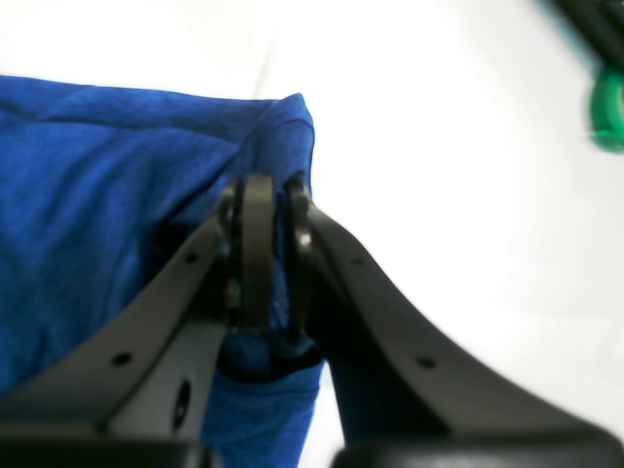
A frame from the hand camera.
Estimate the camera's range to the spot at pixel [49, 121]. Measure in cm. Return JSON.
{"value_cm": 12.8}
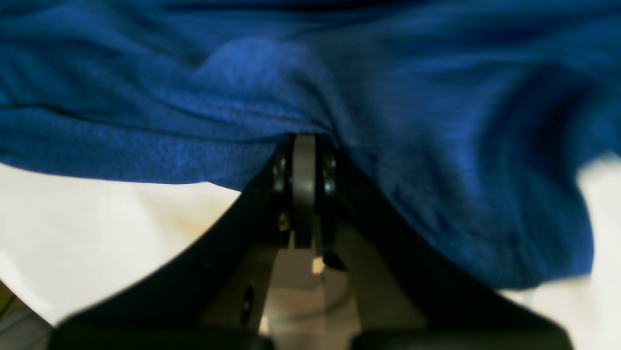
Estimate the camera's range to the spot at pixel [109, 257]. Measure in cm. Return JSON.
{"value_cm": 13.5}
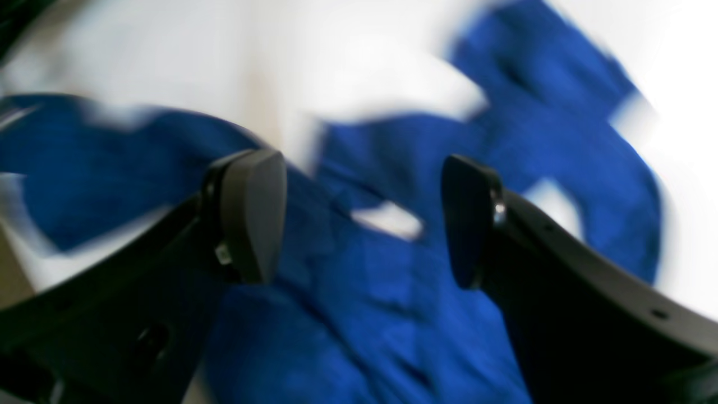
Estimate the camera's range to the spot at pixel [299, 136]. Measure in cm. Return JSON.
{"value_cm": 21.8}
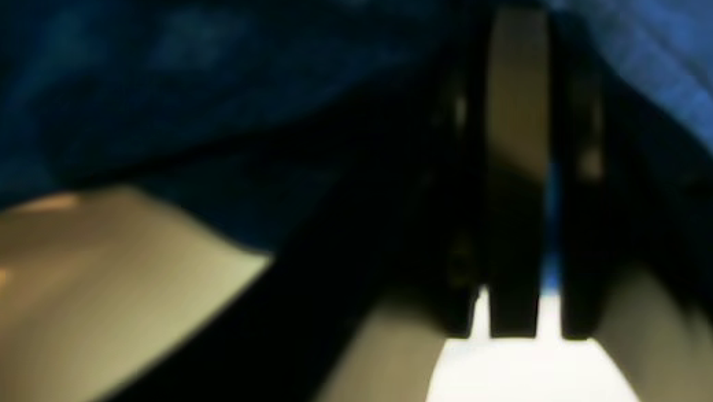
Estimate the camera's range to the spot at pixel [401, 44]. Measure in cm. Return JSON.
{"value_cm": 11.4}
